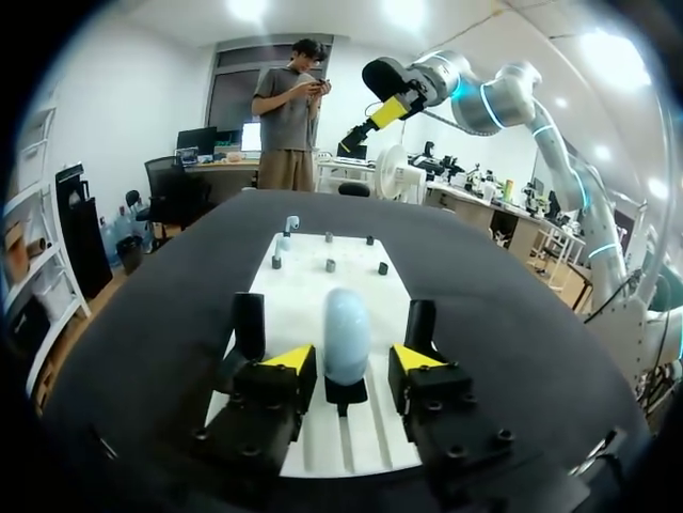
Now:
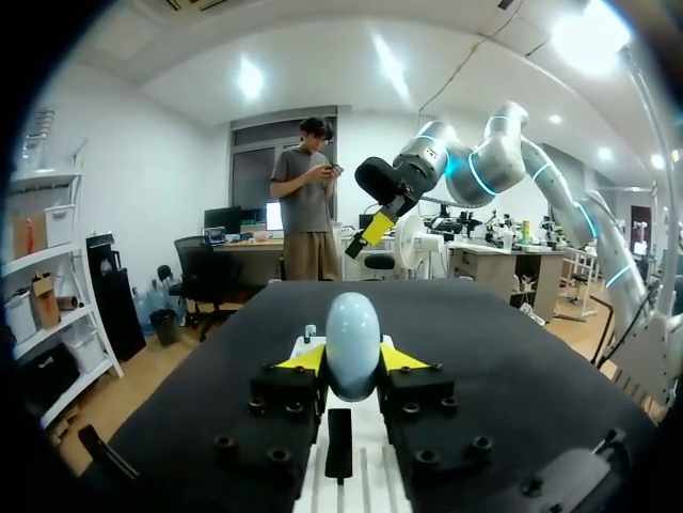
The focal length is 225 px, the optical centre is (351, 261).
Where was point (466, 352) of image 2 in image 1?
[460, 273]
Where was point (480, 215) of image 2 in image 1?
[464, 163]
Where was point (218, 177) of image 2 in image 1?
[196, 99]
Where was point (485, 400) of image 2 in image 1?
[488, 323]
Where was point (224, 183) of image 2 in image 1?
[202, 104]
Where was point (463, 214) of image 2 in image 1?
[447, 158]
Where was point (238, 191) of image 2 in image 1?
[215, 113]
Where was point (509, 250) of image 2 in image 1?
[488, 203]
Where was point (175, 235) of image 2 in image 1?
[146, 158]
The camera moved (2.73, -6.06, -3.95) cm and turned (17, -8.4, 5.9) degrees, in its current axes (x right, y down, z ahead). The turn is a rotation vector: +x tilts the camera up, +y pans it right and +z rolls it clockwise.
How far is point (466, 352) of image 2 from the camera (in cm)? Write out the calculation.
Same point in image 1: (460, 273)
Lens distortion: too large to triangulate
Depth ≈ 30.4 cm
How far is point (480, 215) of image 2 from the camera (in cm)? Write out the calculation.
Same point in image 1: (464, 163)
Lens distortion: too large to triangulate
Depth ≈ 264.1 cm
